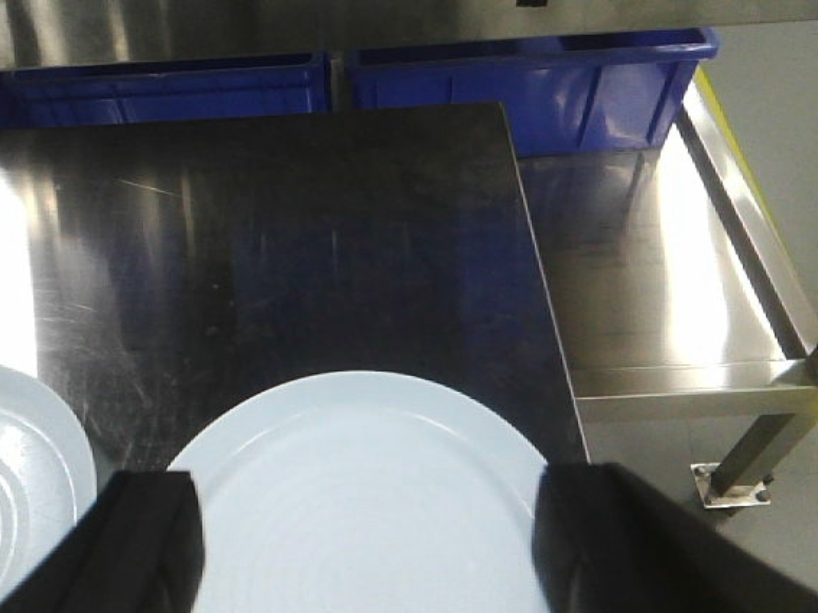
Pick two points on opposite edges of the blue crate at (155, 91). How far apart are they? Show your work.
Physical span ~ 40.7 cm
Edges: (15, 100), (327, 82)
Span in pixels = sqrt((327 - 15)**2 + (100 - 82)**2) = 313 px
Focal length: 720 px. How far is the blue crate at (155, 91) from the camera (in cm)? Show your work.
Depth = focal length * physical span / span in pixels = 720 * 40.7 / 313 = 93.6 cm
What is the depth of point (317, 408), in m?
0.333
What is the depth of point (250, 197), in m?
0.437
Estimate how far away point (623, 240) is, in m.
0.973
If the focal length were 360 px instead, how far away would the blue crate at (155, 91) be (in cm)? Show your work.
Depth = focal length * physical span / span in pixels = 360 * 40.7 / 313 = 46.8 cm
